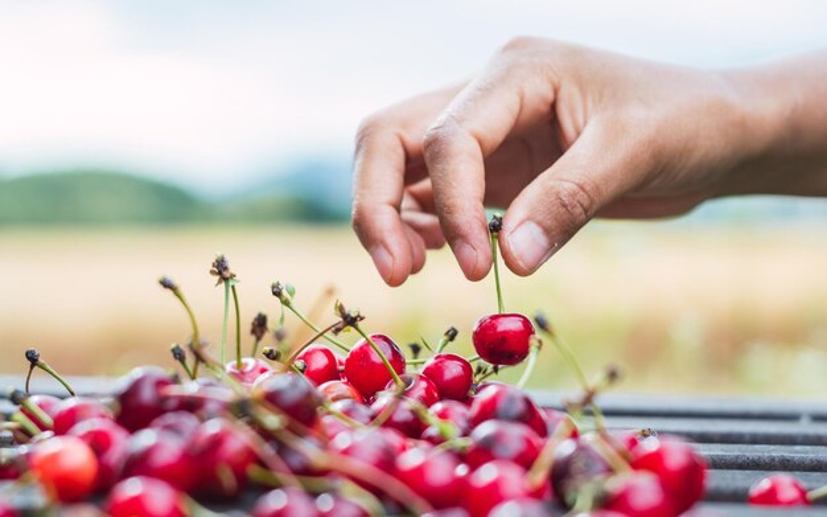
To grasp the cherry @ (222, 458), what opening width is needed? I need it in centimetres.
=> 2.0 centimetres
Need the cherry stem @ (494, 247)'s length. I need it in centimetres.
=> 3.4 centimetres
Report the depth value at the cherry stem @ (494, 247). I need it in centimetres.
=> 53.4 centimetres
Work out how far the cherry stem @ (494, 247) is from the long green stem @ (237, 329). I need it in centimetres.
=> 10.6 centimetres
